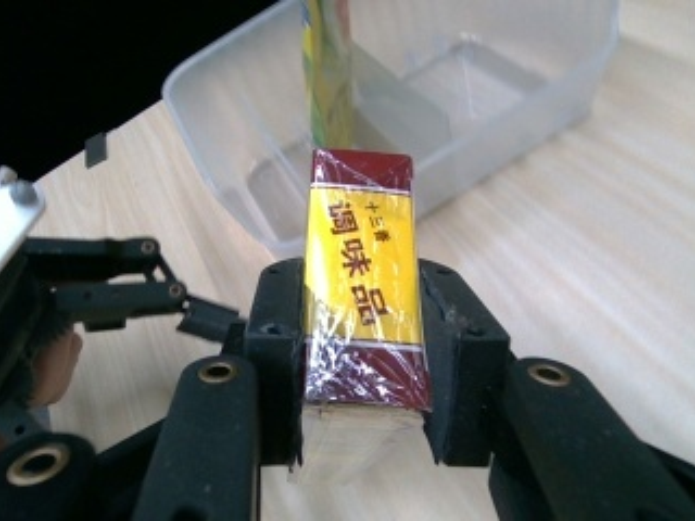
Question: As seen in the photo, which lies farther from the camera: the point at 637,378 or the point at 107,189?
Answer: the point at 107,189

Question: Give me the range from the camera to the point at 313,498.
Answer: 0.218 m

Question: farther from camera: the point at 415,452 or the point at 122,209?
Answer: the point at 122,209

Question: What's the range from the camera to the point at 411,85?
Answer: 0.362 m

